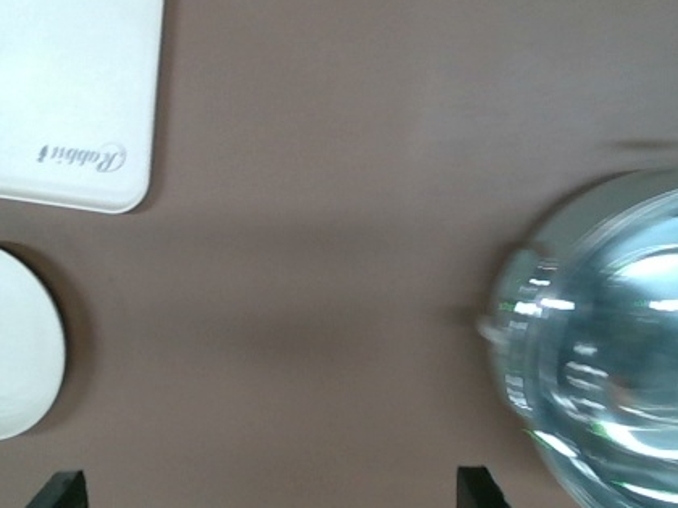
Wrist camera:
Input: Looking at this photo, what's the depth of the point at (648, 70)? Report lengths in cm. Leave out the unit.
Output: 48.3
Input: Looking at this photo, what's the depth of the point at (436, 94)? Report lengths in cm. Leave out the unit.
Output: 50.9
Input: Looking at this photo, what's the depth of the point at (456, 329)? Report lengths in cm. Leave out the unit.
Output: 53.5
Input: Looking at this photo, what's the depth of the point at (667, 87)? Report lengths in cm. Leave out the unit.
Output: 48.2
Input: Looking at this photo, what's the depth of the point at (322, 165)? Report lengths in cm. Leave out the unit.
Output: 53.2
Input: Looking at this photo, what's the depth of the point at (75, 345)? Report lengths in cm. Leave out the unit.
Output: 59.5
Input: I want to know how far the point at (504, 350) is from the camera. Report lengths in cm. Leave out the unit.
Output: 44.1
